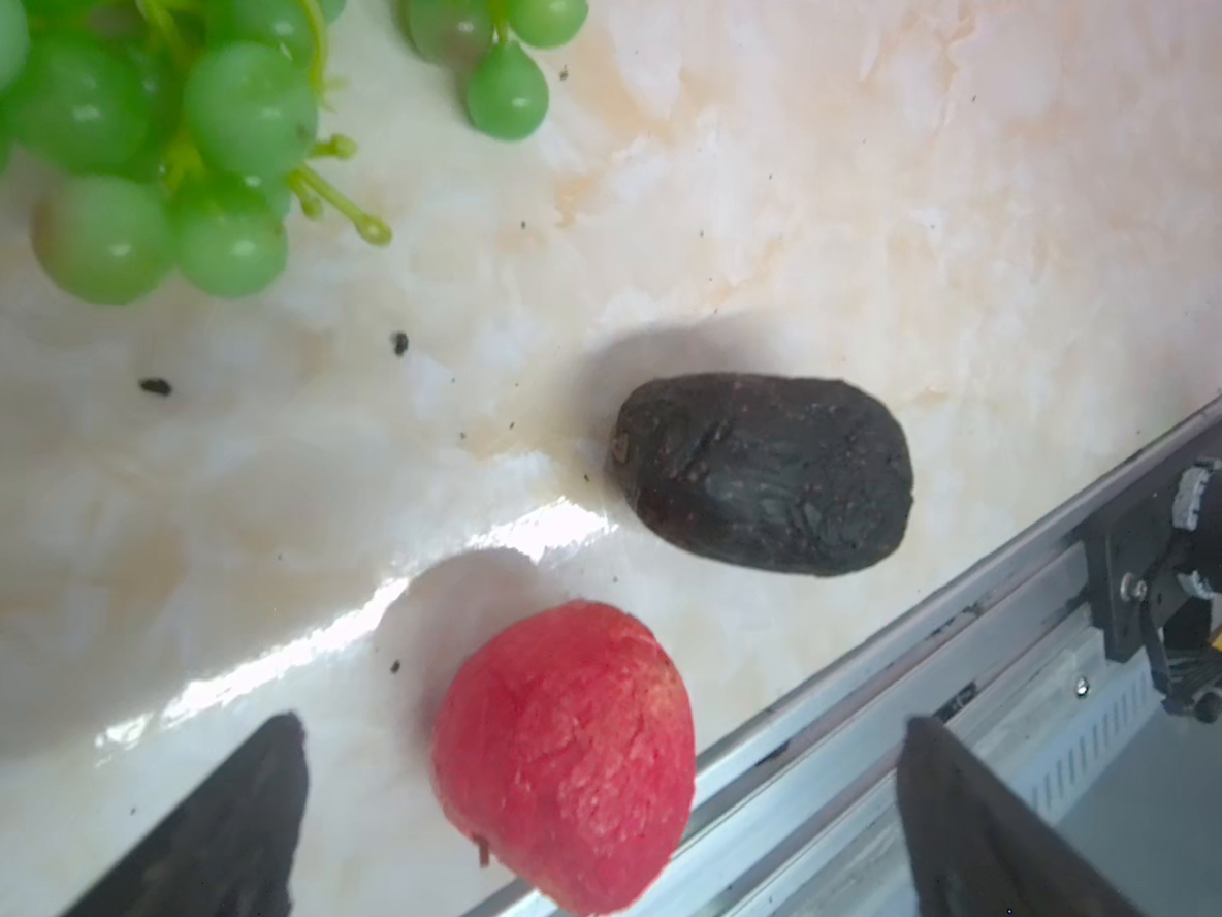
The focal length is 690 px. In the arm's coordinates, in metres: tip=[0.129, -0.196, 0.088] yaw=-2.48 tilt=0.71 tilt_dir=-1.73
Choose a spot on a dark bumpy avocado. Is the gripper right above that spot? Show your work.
Dark bumpy avocado: pixel (761, 467)
Going straight down, the gripper lands at: (406, 590)
Gap right in the image ≈ 0.071 m
Gap up in the image ≈ 0.027 m
Image right, in the arm's axes = (cos(yaw), sin(yaw)) = (cos(-2.48), sin(-2.48)) = (-0.789, -0.614)
Image up, in the arm's axes = (-sin(yaw), cos(yaw)) = (0.614, -0.789)
Move = gap right × image right + gap up × image up = 0.071 × (-0.789, -0.614) + 0.027 × (0.614, -0.789) = (-0.039, -0.065) m
Target = tip + move = (0.129, -0.196) + (-0.039, -0.065) = (0.090, -0.261) m
Length of the move = √((-0.039)² + (-0.065)²) = 0.076 m
Lined up (within 0.02 m)? 0.076 ≥ 0.02, so no
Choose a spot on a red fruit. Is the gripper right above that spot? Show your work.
Red fruit: pixel (561, 725)
Going straight down, the gripper lands at: (406, 590)
Gap right in the image ≈ 0.016 m
Gap up in the image ≈ -0.015 m
Image right, in the arm's axes = (cos(yaw), sin(yaw)) = (cos(-2.48), sin(-2.48)) = (-0.789, -0.614)
Image up, in the arm's axes = (-sin(yaw), cos(yaw)) = (0.614, -0.789)
Move = gap right × image right + gap up × image up = 0.016 × (-0.789, -0.614) + (-0.015) × (0.614, -0.789) = (-0.022, 0.002) m
Target = tip + move = (0.129, -0.196) + (-0.022, 0.002) = (0.107, -0.194) m
Length of the move = √((-0.022)² + 0.002²) = 0.022 m
Lined up (within 0.02 m)? 0.022 ≥ 0.02, so no
